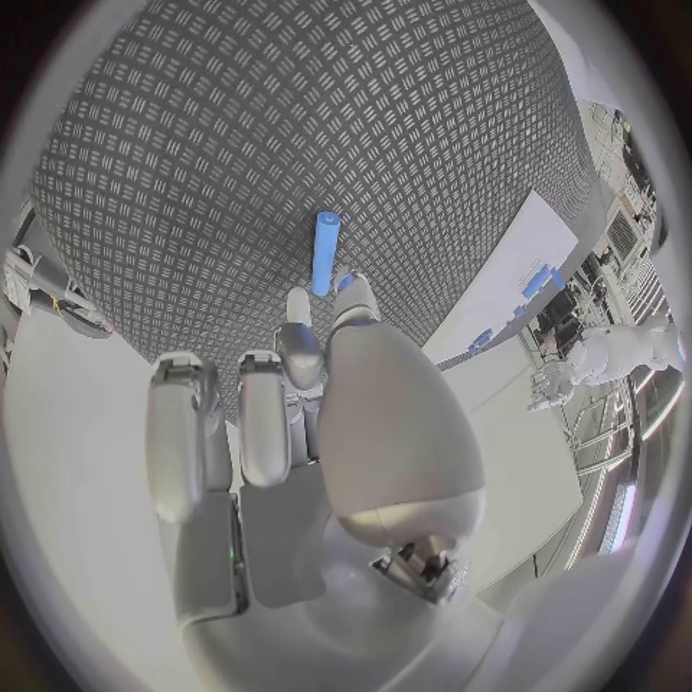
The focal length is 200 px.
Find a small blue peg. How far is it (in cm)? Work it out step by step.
Location: (327, 253)
Opposite edges: (320, 296), (329, 211)
Span in the image = sqrt((329 - 320)^2 + (296 - 211)^2) = 85 px
Real span ≈ 5.2 cm
Distance = focal length * real span / span in the image = 200 * 5.2 / 85 = 12.2 cm
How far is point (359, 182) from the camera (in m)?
0.10
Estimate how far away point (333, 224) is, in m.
0.10
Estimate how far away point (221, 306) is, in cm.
13.4
